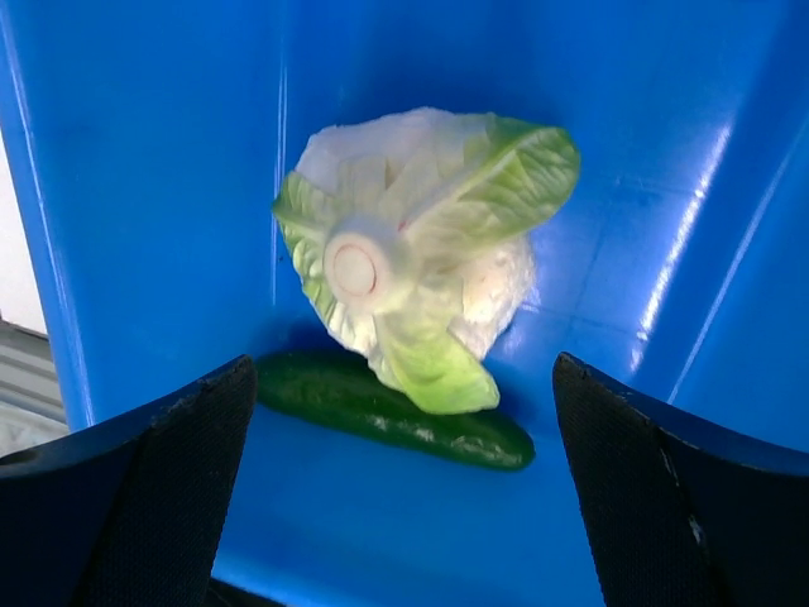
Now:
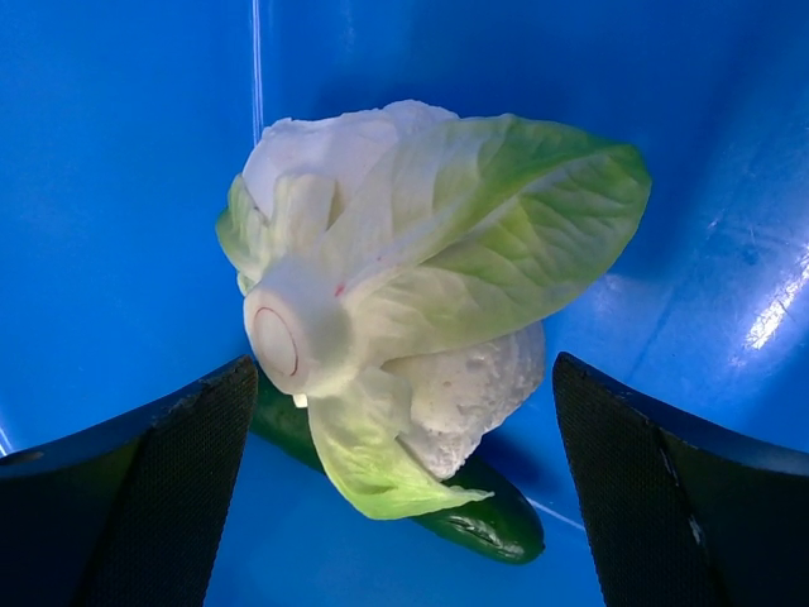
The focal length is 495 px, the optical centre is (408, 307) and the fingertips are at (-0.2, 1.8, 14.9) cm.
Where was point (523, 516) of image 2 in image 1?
[517, 431]
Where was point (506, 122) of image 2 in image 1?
[492, 116]
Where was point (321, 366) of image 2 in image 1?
[393, 279]
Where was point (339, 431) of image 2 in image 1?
[401, 336]
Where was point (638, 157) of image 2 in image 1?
[571, 134]
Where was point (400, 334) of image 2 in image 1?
[446, 249]
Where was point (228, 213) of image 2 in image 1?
[283, 200]
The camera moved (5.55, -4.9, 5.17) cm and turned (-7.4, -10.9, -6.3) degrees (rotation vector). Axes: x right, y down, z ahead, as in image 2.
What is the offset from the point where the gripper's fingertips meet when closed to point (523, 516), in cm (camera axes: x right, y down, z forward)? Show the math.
Same point in image 1: (517, 431)
Lens distortion: small
Corrected for the turn = (517, 431) rotated by (7.4, 10.9, 6.3) degrees = (605, 387)
Shift in y = 387 - 516 = -129 px
Pixels from centre = 387 - 307 = 80 px
Depth = (focal length * move down - pixels from centre * move ahead) / shift = (495 * (-4.9) - 80 * 5.17) / (-129) = (-2425.5 - 413.6) / (-129) = -2839.1 / (-129) = 22.0 cm
Right of the camera = (x - centre x) * depth / focal length = (523 - 408) * 22.0 / 495 = 5.1 cm
Down from the camera = (y - centre y) * depth / focal length = (516 - 307) * 22.0 / 495 = 9.3 cm
Offset = (right, down, depth) - fingertips = (5.1, 9.3, 22.0) - (-0.2, 1.8, 14.9) = (5.3, 7.5, 7.1) cm
Between the fingers? no
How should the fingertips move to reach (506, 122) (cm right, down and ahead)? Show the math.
Same point in image 1: (492, 116)
Lens distortion: small
Corrected for the turn = (492, 116) rotated by (7.4, 10.9, 6.3) degrees = (630, 42)
Shift in x = 630 - 506 = 124 px
Pixels from centre = 630 - 408 = 222 px
Depth = (focal length * move right - pixels from centre * move ahead) / shift = (495 * 5.55 - 222 * 5.17) / 124 = (2747.25 - 1147.74) / 124 = 1599.51 / 124 = 12.9 cm
Right of the camera = (x - centre x) * depth / focal length = (506 - 408) * 12.9 / 495 = 2.6 cm
Down from the camera = (y - centre y) * depth / focal length = (122 - 307) * 12.9 / 495 = -4.8 cm
Offset = (right, down, depth) - fingertips = (2.6, -4.8, 12.9) - (-0.2, 1.8, 14.9) = (2.8, -6.6, -2.0) cm
Between the fingers? no
